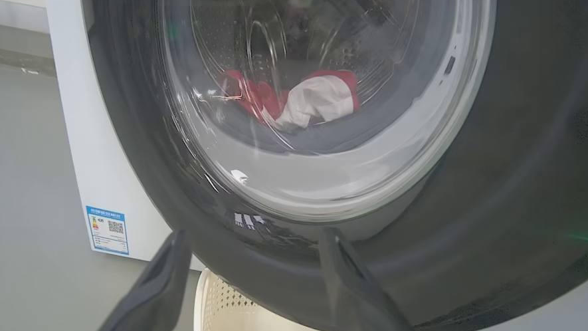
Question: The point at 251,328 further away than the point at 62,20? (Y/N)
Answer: Y

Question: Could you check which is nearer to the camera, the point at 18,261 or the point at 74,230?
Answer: The point at 18,261

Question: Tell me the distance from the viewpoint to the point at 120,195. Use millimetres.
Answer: About 453 mm

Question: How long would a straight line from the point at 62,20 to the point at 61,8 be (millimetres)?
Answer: About 12 mm

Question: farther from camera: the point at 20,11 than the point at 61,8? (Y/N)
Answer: Y

